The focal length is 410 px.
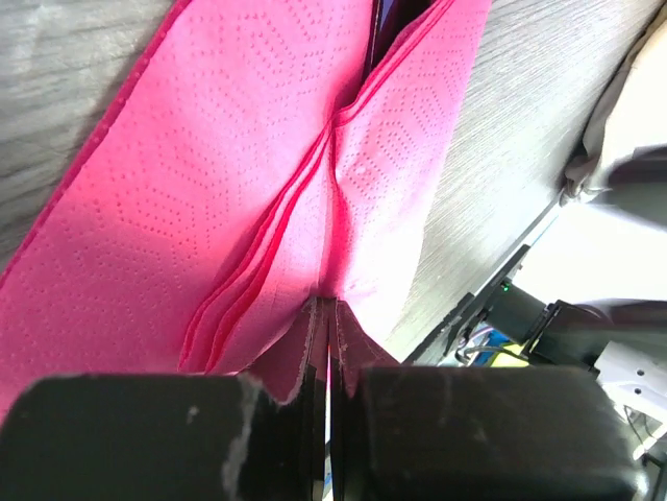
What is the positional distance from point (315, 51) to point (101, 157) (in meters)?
0.045

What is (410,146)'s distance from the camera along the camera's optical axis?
11.4 centimetres

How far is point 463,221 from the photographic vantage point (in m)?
0.254

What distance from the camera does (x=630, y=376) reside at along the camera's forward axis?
404 mm

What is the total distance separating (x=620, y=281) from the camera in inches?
28.72

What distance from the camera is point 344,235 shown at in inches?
4.81

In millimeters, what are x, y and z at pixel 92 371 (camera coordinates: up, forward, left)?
(-24, 83, 49)

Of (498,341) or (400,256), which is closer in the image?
(400,256)

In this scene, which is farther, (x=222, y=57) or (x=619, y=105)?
(x=619, y=105)

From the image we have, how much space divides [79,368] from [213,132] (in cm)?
5.3

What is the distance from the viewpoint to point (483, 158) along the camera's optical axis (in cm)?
21.5

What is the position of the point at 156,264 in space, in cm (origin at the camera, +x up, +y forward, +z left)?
(-0.2, 8.0, 3.5)

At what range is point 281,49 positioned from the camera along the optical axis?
75 mm

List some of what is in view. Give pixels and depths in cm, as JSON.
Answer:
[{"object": "dark utensil handle", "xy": [384, 23], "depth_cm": 9.2}, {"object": "paper napkin", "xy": [240, 177], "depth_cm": 8.5}]

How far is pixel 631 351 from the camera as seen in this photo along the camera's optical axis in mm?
410

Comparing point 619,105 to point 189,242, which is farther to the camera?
point 619,105

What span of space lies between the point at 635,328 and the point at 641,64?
247 mm
